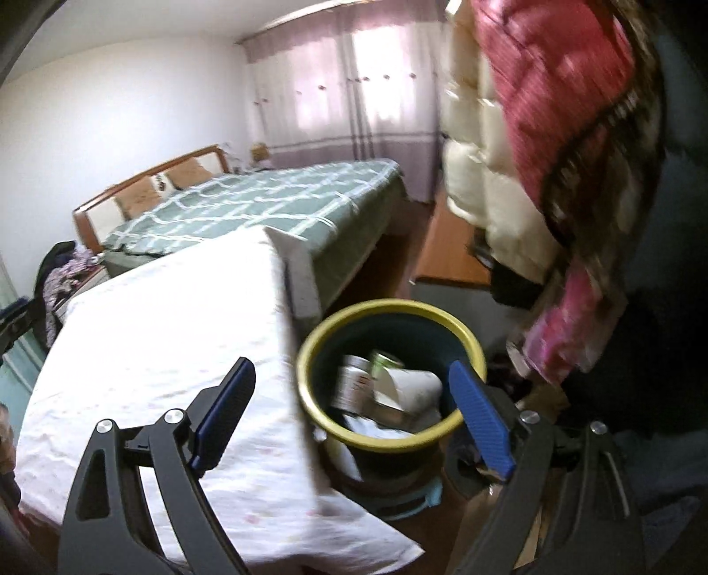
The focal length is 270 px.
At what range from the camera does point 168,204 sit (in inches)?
76.38

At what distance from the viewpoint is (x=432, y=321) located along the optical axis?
1.283ft

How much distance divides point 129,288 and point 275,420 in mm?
527

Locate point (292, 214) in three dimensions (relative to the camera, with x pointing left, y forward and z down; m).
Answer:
(0.280, 1.237, -0.356)

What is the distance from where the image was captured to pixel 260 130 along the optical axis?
3099 mm

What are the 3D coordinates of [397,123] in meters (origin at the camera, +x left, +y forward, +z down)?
(-0.502, 2.518, -1.803)

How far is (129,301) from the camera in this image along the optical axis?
0.440 m

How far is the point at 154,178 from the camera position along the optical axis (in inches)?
79.99

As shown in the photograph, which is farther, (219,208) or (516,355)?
(219,208)

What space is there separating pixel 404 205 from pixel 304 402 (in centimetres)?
287.9

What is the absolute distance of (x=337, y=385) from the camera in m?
0.396

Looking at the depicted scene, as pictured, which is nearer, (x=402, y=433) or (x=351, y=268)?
(x=402, y=433)

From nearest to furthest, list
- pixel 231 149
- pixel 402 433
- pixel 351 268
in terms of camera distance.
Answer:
pixel 402 433 → pixel 351 268 → pixel 231 149

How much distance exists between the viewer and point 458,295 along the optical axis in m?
0.673

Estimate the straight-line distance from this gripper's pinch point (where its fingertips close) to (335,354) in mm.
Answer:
286

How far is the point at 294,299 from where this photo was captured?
0.717 metres

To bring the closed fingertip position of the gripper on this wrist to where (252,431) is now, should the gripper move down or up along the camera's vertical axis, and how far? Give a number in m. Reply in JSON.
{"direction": "down", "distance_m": 0.096}

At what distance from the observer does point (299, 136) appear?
2988mm

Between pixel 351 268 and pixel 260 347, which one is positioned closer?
pixel 260 347

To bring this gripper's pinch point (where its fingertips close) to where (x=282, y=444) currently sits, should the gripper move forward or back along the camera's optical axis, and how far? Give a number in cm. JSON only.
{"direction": "forward", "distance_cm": 7.7}

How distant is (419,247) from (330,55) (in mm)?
2469

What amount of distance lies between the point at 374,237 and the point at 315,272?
71.0cm

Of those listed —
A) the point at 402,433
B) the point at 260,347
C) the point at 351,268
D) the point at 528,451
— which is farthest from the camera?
the point at 351,268

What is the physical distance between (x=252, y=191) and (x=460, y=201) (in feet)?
6.254

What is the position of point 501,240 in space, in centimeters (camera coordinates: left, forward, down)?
(-18.4, 29.3, -6.0)

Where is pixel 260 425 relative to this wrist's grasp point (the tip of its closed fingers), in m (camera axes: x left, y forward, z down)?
(0.086, 0.093, 0.091)

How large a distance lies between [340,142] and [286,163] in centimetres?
82.2
